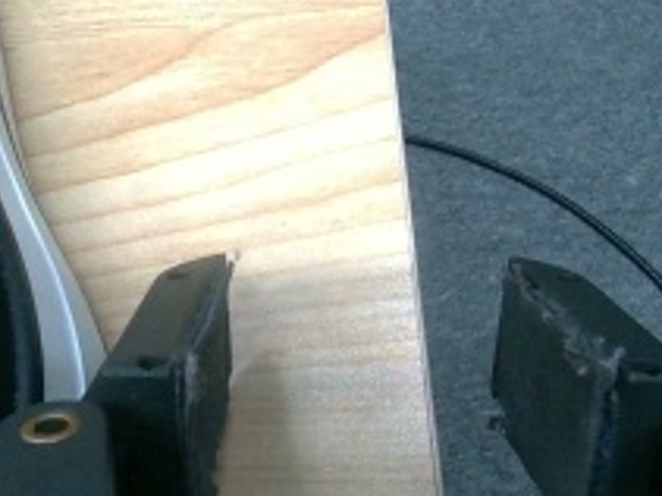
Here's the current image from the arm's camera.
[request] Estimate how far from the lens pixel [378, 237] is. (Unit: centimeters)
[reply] 12.3 centimeters
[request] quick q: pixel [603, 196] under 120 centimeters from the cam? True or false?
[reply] true
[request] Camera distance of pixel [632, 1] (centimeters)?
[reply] 105.8 centimeters
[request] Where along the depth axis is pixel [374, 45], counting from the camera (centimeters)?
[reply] 14.9 centimeters
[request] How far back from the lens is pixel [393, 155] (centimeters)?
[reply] 13.3 centimeters
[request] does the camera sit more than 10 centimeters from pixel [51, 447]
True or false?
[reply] false
